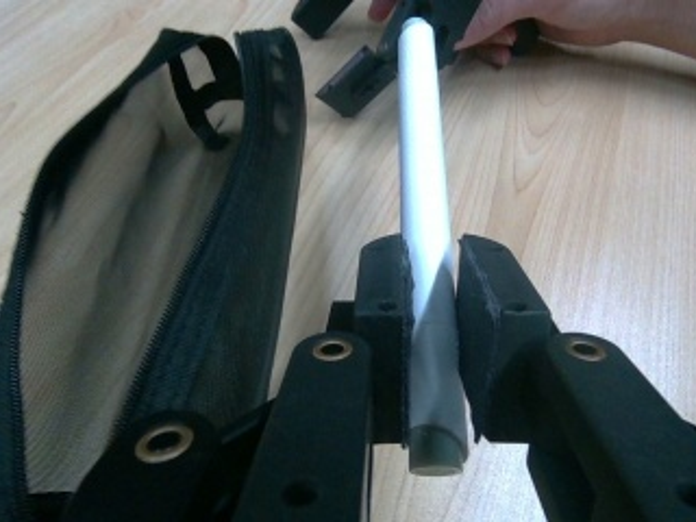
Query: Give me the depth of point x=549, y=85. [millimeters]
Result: ~289 mm
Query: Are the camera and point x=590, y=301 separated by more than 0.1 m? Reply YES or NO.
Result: YES
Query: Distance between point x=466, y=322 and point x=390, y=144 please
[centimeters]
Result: ~18.6 cm
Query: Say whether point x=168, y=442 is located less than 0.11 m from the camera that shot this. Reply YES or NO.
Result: YES
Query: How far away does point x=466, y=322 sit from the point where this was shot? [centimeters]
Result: ~9.3 cm
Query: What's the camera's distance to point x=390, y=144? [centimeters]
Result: ~26.2 cm
